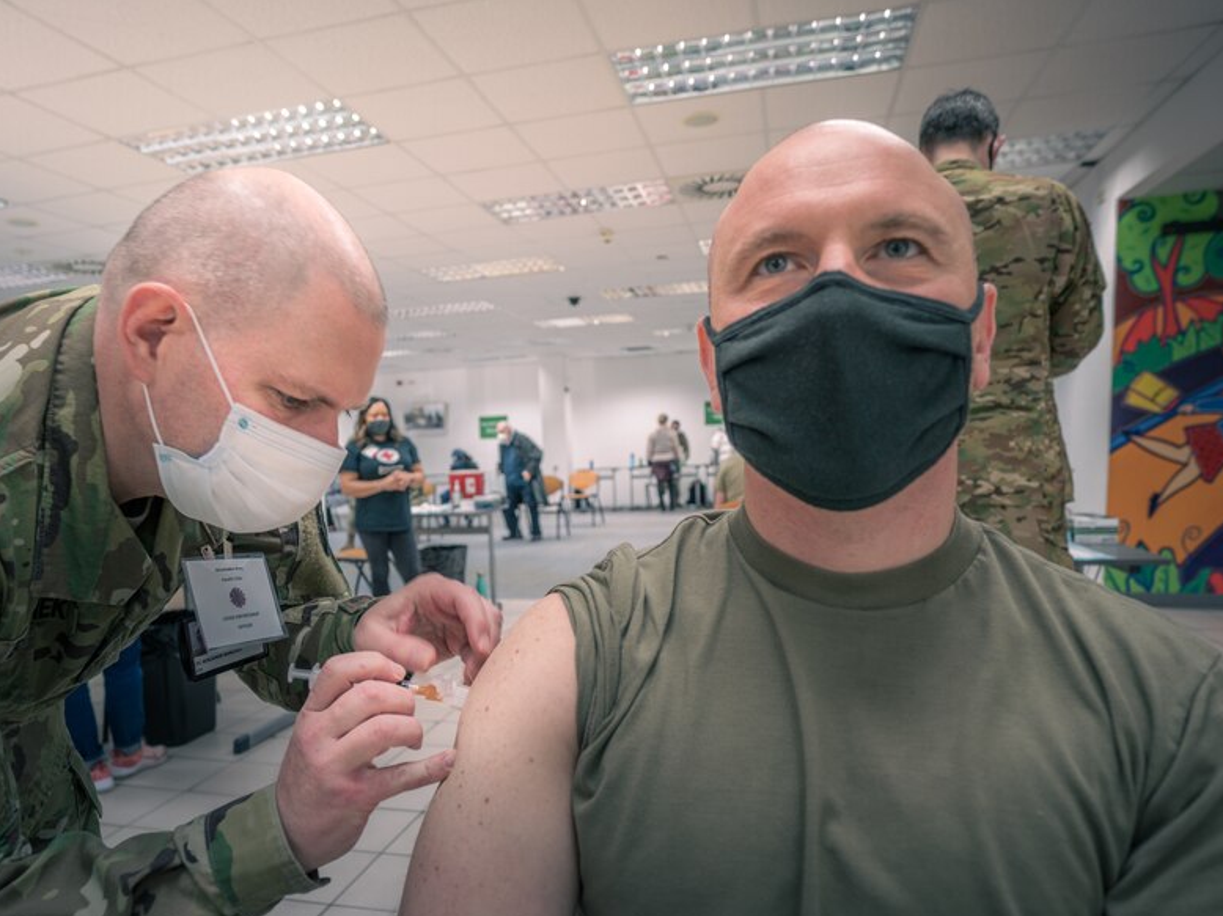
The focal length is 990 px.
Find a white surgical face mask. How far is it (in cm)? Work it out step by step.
Pixel: (246, 465)
Endpoints: (153, 431), (321, 497)
Size in the image = sqrt((321 - 153)^2 + (497 - 431)^2) = 180 px
Actual size: about 13.1 cm
Depth = focal length * actual size / size in the image = 990 * 13.1 / 180 = 72.0 cm
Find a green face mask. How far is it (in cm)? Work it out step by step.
Pixel: (848, 388)
Endpoints: (723, 414), (970, 365)
Size in the image = sqrt((970 - 723)^2 + (414 - 365)^2) = 252 px
Actual size: about 14.8 cm
Depth = focal length * actual size / size in the image = 990 * 14.8 / 252 = 58.1 cm
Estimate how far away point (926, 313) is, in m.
0.590
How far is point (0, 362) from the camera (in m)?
0.656
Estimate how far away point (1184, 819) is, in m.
0.496
